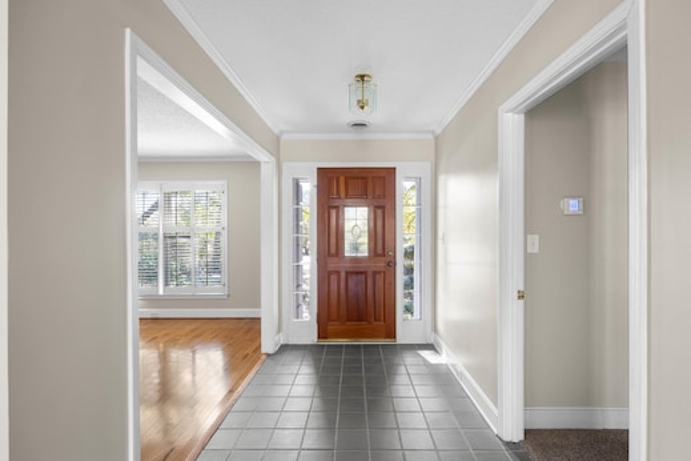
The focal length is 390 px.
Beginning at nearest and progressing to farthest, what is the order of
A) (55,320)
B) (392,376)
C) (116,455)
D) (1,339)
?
(1,339)
(55,320)
(116,455)
(392,376)

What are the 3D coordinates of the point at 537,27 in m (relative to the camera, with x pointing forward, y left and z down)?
(2.00, -0.99, -1.05)

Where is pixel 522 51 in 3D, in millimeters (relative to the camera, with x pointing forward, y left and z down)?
(2179, -999, -1008)

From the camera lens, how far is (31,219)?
3.49 feet

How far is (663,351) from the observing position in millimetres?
1218

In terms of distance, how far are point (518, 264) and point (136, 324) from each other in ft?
6.69

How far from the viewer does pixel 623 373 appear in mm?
2499

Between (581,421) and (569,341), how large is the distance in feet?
1.74

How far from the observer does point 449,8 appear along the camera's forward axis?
6.40 ft

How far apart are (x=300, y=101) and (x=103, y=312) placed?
2488 millimetres

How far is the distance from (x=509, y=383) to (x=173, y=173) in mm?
5433

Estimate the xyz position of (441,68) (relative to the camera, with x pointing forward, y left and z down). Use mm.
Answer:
(2702, -670, -1126)

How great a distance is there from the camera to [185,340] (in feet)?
15.8

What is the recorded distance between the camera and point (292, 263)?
4.55m

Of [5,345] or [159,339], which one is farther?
[159,339]

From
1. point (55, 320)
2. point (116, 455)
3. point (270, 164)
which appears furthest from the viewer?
point (270, 164)

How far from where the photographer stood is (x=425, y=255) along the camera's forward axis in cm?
449

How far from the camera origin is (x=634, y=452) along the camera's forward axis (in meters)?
1.31

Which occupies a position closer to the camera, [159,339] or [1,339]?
[1,339]

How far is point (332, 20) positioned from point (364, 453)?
244 centimetres

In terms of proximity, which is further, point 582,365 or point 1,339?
point 582,365

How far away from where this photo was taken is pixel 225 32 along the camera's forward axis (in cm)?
221

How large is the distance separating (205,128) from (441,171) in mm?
2654
